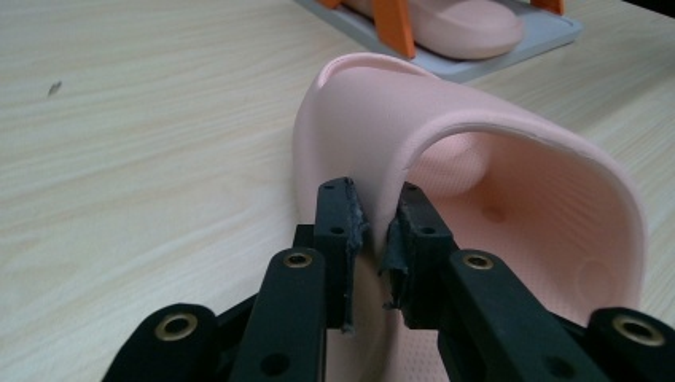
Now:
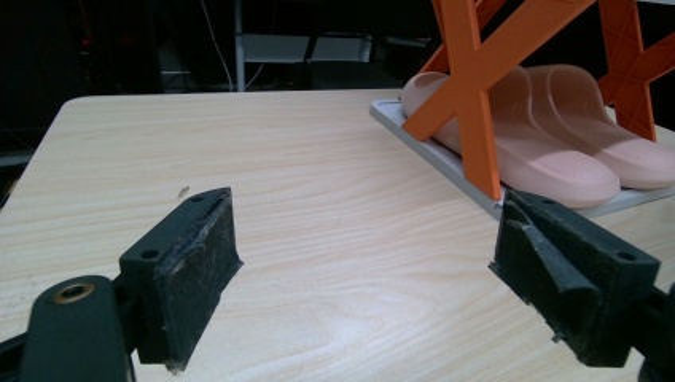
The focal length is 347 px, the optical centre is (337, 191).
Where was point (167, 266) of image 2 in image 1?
on the gripper
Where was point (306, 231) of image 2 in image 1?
[211, 111]
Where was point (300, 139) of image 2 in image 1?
[194, 20]
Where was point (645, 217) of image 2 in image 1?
[548, 63]
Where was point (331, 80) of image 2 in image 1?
out of view
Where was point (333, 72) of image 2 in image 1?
out of view
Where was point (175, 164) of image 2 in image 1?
[39, 60]
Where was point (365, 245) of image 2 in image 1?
[277, 117]
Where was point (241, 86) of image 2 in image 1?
out of view
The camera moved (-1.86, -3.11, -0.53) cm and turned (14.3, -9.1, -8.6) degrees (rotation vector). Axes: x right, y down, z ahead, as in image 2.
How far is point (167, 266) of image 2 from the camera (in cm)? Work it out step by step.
In image 1: it moves with the camera, so can't triangulate
Depth ≈ 6.4 cm
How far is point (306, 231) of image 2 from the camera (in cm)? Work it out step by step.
In image 1: (211, 111)
Lens distortion: small
Corrected for the turn = (211, 111) rotated by (-14.3, 9.1, 8.6) degrees = (279, 188)
Parallax in y = 188 - 231 = -43 px
Pixels from centre = 188 - 191 = -3 px
Depth = (focal length × move down - pixels from centre × move ahead) / parallax = (347 × (-3.11) - (-3) × (-0.53)) / (-43) = (-1079.17 - 1.59) / (-43) = -1080.76 / (-43) = 25.1 cm
